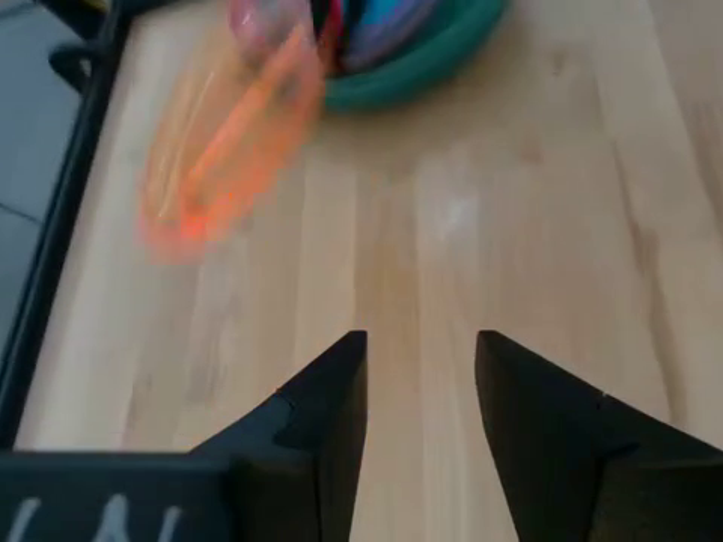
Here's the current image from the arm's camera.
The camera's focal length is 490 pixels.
Could you tell me how far apart point (571,353) and point (720,39) really are? Tell me briefly.
The distance from point (571,353) to point (720,39) is 9.9 in.

What's the difference between how far point (434,112) is and how far point (374,383) is from the camera? Tell me briefly.
The extra depth of point (434,112) over point (374,383) is 2.8 in.

Distance from point (374,383) to point (434,112)? Tell me briefly.
The actual distance between point (434,112) and point (374,383) is close to 8.7 in.

Which has more distance from the camera: point (571,353) or point (149,374)? Tell me briefly.
Seen from the camera, of point (149,374) and point (571,353) the further one is point (149,374).

Guess how far point (235,250) is from the lens. Tell me briefly.
Measured from the camera, point (235,250) is 16.0 in away.

